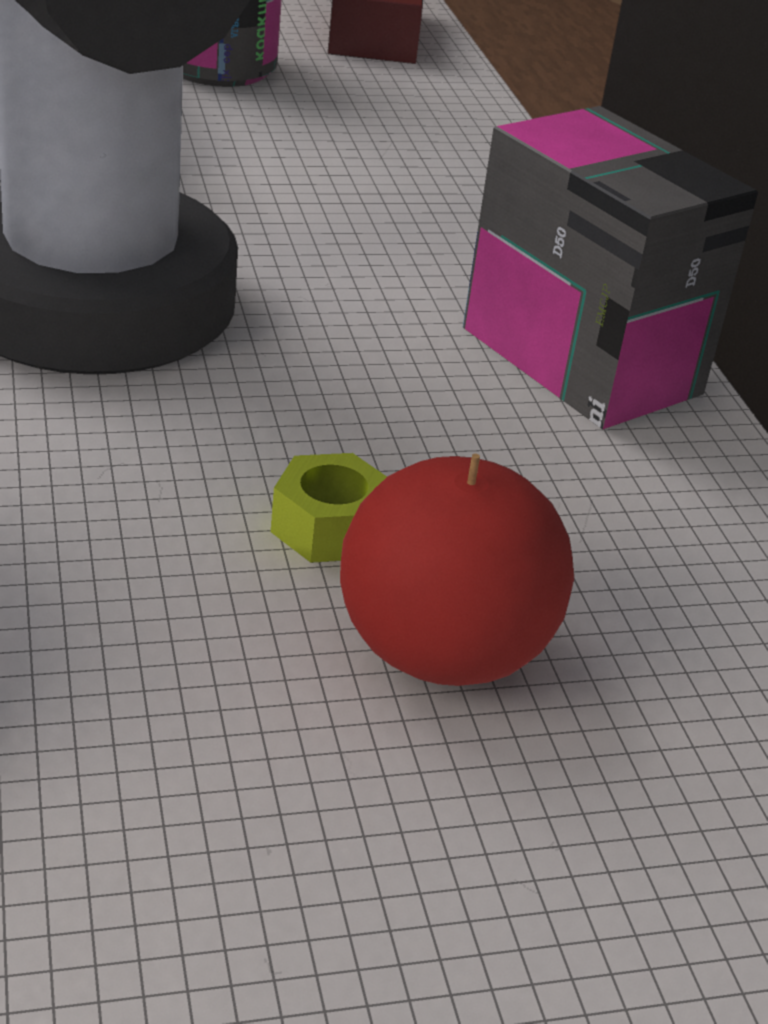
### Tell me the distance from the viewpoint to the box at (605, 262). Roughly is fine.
24 in or so.

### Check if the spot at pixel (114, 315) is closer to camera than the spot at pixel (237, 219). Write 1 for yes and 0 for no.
1

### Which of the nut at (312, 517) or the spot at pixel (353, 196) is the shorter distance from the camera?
It's the nut at (312, 517).

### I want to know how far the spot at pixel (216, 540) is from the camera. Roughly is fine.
Roughly 22 in.

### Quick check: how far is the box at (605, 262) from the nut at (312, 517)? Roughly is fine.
Looks like 7 in.

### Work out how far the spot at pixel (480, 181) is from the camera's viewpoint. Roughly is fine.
The depth is 33 in.

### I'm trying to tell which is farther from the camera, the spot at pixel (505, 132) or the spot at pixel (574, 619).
It would be the spot at pixel (505, 132).

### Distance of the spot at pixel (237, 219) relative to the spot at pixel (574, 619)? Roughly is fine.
I get 13 in.

